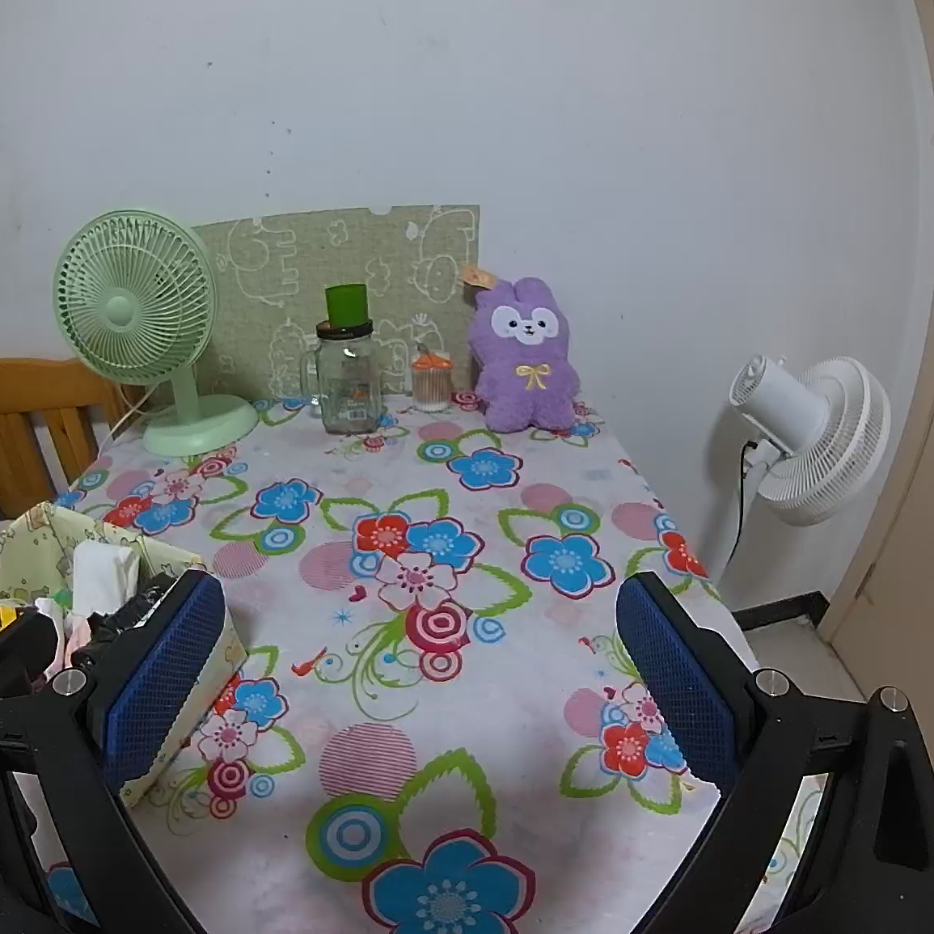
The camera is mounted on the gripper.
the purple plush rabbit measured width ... 0.125 m
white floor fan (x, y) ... (804,433)
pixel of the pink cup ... not in this picture
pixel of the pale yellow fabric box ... (11,571)
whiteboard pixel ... not in the image
